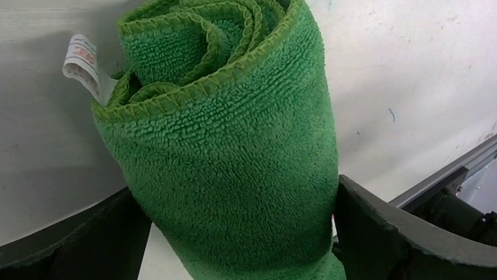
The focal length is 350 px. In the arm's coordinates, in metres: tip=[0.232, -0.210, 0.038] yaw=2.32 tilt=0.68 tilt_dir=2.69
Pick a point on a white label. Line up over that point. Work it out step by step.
White label: at (82, 59)
Going straight down, the gripper lands at: (207, 143)
Offset right in the image ≈ -0.046 m
Offset up in the image ≈ 0.063 m
Image right, in the arm's axes = (cos(yaw), sin(yaw)) = (cos(2.32), sin(2.32)) = (-0.681, 0.732)
Image up, in the arm's axes = (-sin(yaw), cos(yaw)) = (-0.732, -0.681)
Move = offset right × image right + offset up × image up = -0.046 × (-0.681, 0.732) + 0.063 × (-0.732, -0.681) = (-0.015, -0.077) m
Goal = tip + move = (0.232, -0.210) + (-0.015, -0.077) = (0.217, -0.287) m
Distance to move = √((-0.015)² + (-0.077)²) = 0.078 m
Lined up before the move (within 0.02 m)? 0.078 ≥ 0.02, so no
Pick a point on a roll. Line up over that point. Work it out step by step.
Roll: at (231, 155)
Going straight down, the gripper lands at: (207, 143)
Offset right in the image ≈ -0.025 m (as if seen from straight overhead; perspective puts the point's pixel right of the landing spot)
Offset up in the image ≈ 0.048 m (as if seen from straight overhead; perspective puts the point's pixel below the landing spot)
Image right, in the arm's axes = (cos(yaw), sin(yaw)) = (cos(2.32), sin(2.32)) = (-0.681, 0.732)
Image up, in the arm's axes = (-sin(yaw), cos(yaw)) = (-0.732, -0.681)
Move = offset right × image right + offset up × image up = -0.025 × (-0.681, 0.732) + 0.048 × (-0.732, -0.681) = (-0.018, -0.051) m
Goal = tip + move = (0.232, -0.210) + (-0.018, -0.051) = (0.214, -0.261) m
Distance to move = √((-0.018)² + (-0.051)²) = 0.054 m
Lined up before the move (within 0.02 m)? 0.054 ≥ 0.02, so no
